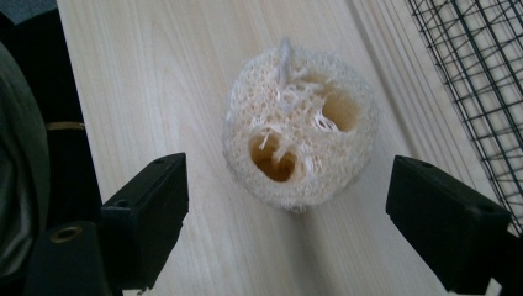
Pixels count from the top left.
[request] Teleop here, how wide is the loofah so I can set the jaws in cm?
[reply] 5.7 cm.
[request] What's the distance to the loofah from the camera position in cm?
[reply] 10.4 cm.
